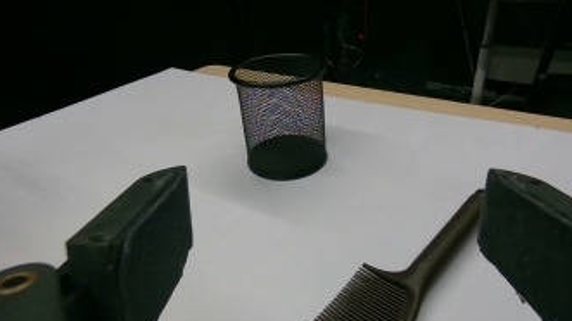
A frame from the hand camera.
From the image, estimate how long the cup really is.
=> 12.6 cm.
how wide the cup is?
=> 7.5 cm.
How far away from the viewer does the cup sit?
=> 32.7 cm.
What distance separates the comb from the camera?
=> 22.8 cm.
